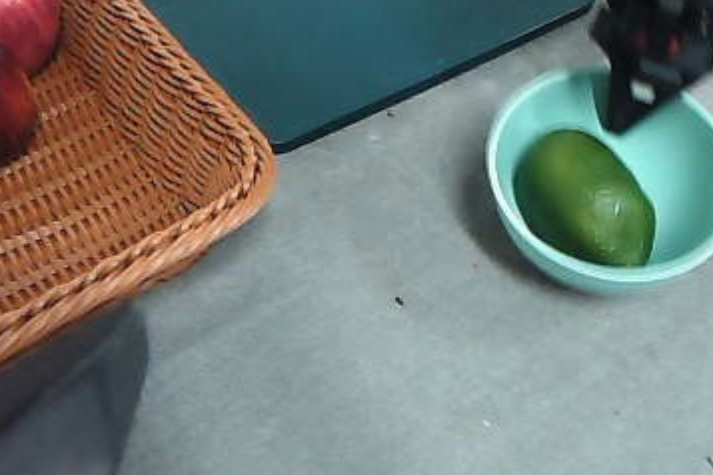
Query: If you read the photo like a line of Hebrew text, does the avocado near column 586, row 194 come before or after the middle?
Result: before
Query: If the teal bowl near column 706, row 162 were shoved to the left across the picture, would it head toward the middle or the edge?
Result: the middle
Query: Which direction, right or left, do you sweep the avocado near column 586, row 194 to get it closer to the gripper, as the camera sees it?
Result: left
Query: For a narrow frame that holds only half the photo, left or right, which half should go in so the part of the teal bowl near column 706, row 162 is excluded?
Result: left
